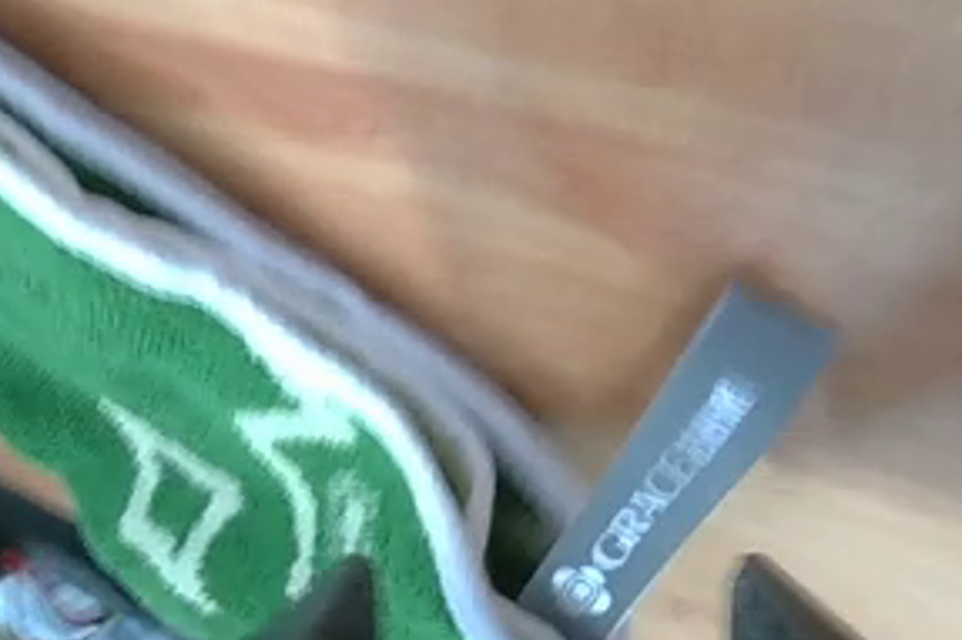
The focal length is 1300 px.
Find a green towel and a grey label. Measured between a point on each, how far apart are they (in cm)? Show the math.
Green towel: pixel (226, 450), depth ~ 21.6 cm
Grey label: pixel (739, 383), depth ~ 13.4 cm
Gap in the image plane ~ 7.5 cm
Depth gap = 21.6 - 13.4 = 8.2 cm
Straight-line distance = sqrt(gap in the image plane**2 + depth gap**2) = sqrt(7.5**2 + 8.2**2) = 11.1 cm
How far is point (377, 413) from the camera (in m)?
0.165
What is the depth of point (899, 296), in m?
0.117
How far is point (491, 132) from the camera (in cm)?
13.0
